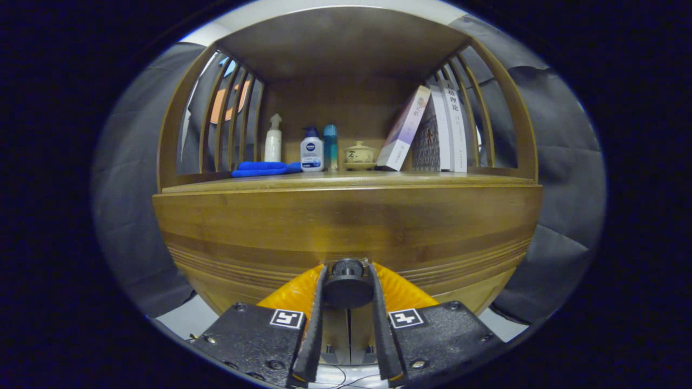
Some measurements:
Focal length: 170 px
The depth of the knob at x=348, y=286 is 11 cm.
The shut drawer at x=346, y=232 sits 15 cm from the camera.
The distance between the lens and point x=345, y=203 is 14 cm.
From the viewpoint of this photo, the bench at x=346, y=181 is 15 cm away.
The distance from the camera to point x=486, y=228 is 15 cm.
